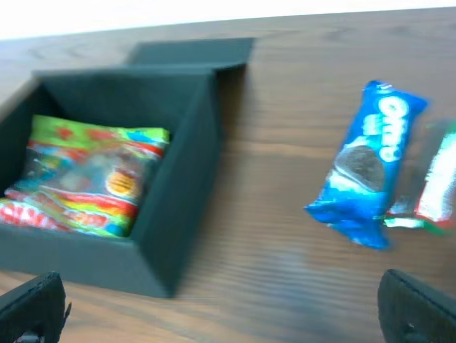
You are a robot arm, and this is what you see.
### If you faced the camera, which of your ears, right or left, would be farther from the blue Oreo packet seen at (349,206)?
right

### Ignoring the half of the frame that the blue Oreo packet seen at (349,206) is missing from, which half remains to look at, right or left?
right

